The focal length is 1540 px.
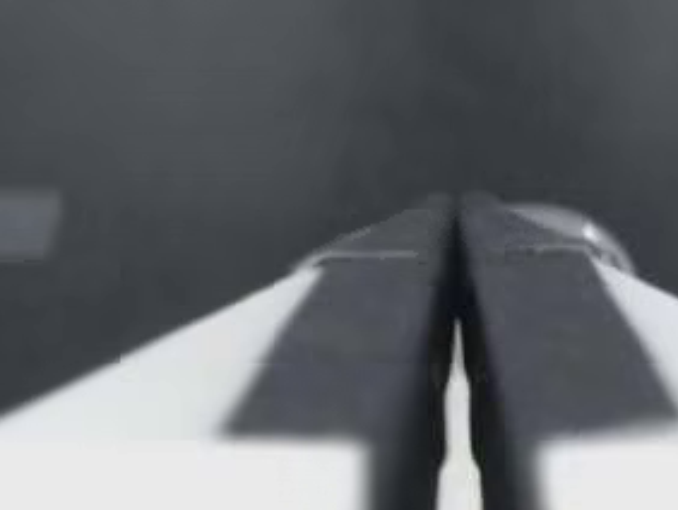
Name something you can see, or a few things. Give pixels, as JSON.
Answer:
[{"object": "cup", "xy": [583, 229]}]

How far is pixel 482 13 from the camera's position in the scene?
1.363 feet

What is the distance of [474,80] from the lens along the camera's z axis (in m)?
0.402

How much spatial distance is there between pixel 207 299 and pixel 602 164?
104 mm

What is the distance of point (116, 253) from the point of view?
37.5 cm

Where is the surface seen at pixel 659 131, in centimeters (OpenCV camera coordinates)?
(8.2, -3.2, 38.8)

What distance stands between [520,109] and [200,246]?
90 mm

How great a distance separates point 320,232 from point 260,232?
1.5 centimetres

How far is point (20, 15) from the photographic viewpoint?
1.387ft

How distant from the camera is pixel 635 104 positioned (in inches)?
15.50

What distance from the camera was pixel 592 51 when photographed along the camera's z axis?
405 millimetres

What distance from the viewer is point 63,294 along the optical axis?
0.369 metres

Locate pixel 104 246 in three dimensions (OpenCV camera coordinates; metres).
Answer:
(-0.056, -0.002, 0.376)

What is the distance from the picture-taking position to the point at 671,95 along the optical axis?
15.57 inches

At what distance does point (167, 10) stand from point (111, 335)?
0.105 m
